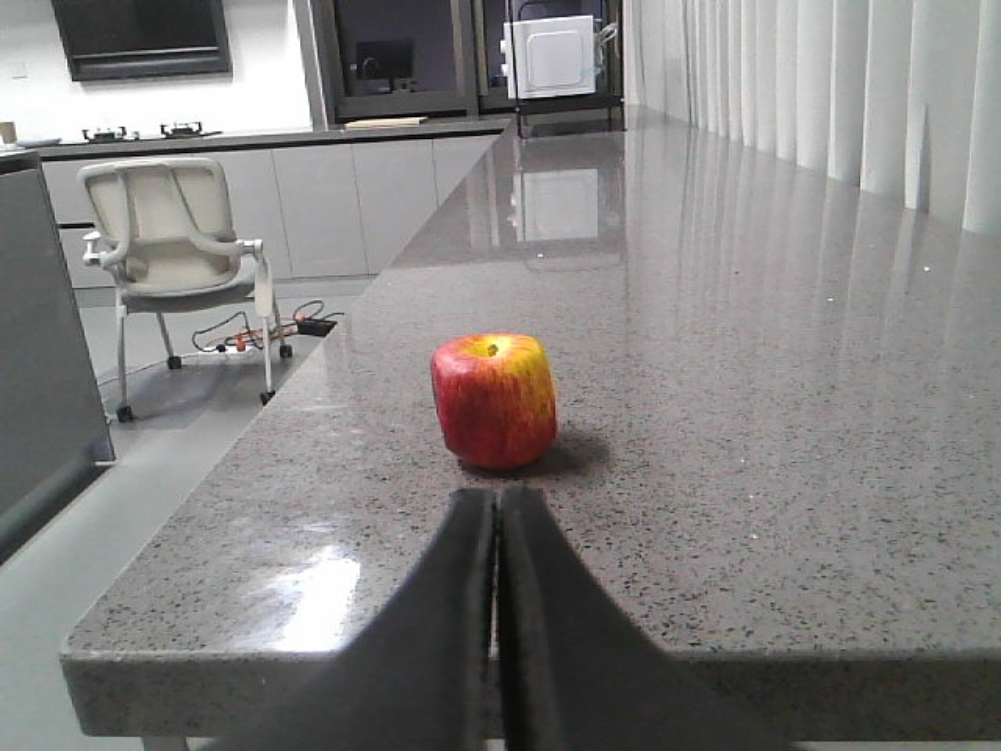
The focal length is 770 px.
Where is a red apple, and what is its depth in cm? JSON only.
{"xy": [495, 395], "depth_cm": 39.2}
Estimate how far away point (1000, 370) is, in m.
0.504
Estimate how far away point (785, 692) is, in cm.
27.8
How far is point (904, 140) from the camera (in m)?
1.109
